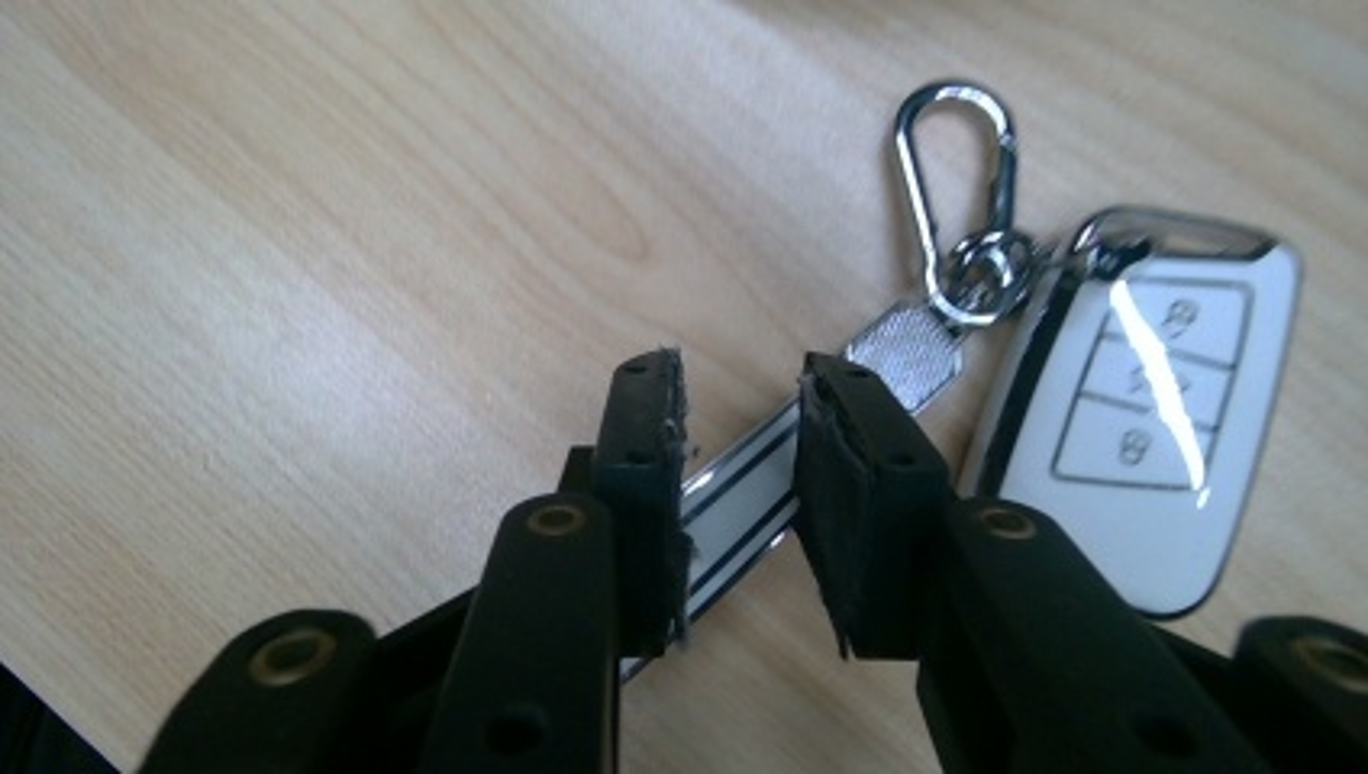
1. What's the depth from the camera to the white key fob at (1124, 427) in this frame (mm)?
109 mm
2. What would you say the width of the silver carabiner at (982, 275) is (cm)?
1.8 cm
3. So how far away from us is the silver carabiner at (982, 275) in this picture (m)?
0.123 m
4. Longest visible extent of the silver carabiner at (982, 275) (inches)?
1.8 in
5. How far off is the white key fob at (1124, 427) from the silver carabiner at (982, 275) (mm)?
34 mm
